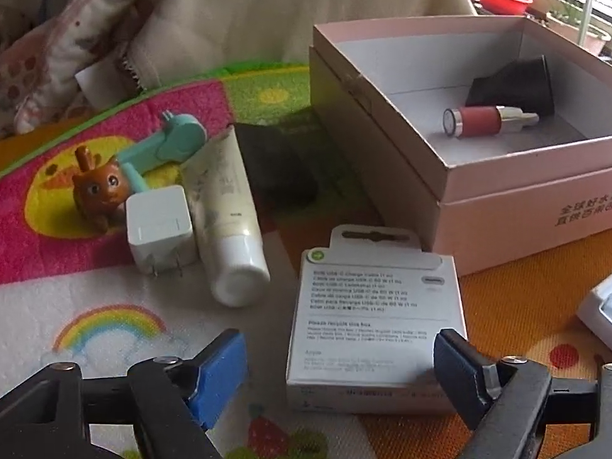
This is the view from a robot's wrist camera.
A guess about which side of the brown toy animal at [103, 190] the white tube at [226, 224] is on turned out incorrect. Which side was guessed, right or left? left
Picture this frame reflected across its vertical center line. On which side of the white tube at [226, 224], left or right, does the brown toy animal at [103, 190] land? right
